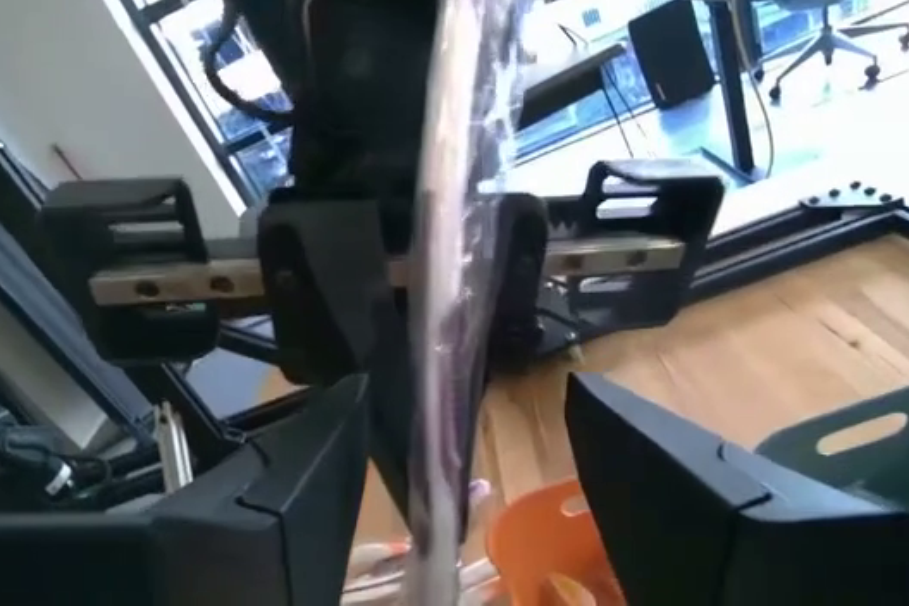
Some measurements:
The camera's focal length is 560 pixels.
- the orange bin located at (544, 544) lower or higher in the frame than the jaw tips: Lower.
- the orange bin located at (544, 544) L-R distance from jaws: Right by 6.4 cm.
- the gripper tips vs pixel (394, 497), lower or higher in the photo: Higher.
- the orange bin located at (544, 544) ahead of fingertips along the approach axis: 17.4 cm.
